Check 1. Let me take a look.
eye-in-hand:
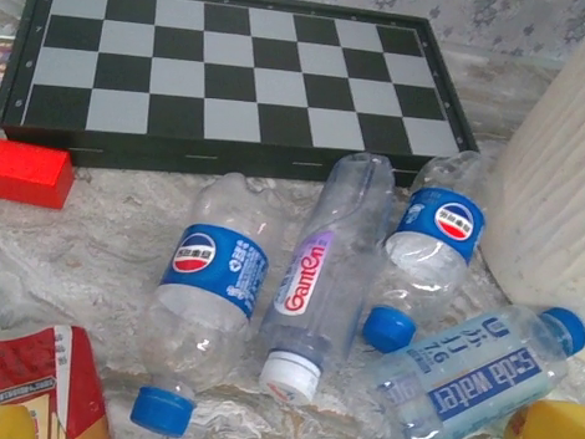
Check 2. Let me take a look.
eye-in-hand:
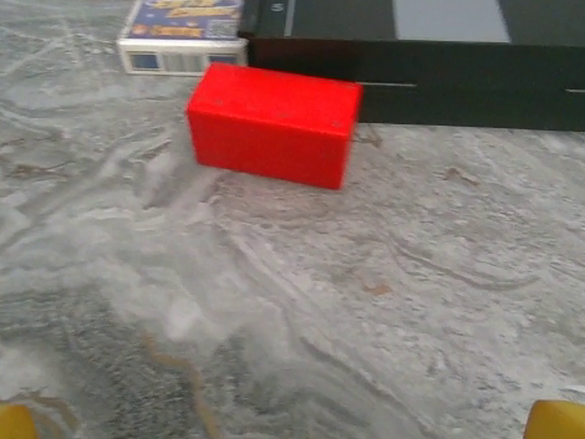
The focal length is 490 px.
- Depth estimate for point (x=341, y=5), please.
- The distance between the lens and point (x=341, y=5) is 19.7 cm.
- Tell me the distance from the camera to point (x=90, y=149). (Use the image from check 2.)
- Looking through the camera, point (x=90, y=149) is about 20.6 cm away.
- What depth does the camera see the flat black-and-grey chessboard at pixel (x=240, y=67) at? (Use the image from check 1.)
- The camera sees the flat black-and-grey chessboard at pixel (x=240, y=67) at a depth of 39.4 cm.
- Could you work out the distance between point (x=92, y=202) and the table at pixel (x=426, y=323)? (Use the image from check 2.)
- Taking depth into account, point (x=92, y=202) and the table at pixel (x=426, y=323) are 13.2 cm apart.
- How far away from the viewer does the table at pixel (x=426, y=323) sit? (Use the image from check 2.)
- The camera sees the table at pixel (x=426, y=323) at a depth of 15.8 cm.
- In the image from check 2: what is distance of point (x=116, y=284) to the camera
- The camera is separated from point (x=116, y=284) by 16.7 cm.
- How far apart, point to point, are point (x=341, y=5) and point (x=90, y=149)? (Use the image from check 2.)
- The vector from point (x=341, y=5) to point (x=90, y=149) has a length of 11.9 cm.
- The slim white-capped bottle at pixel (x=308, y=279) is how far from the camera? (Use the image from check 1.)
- The slim white-capped bottle at pixel (x=308, y=279) appears at a camera distance of 28.6 cm.
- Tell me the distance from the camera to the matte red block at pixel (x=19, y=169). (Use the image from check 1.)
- The camera is separated from the matte red block at pixel (x=19, y=169) by 30.9 cm.
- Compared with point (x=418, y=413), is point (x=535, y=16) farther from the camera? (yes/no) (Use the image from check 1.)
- yes
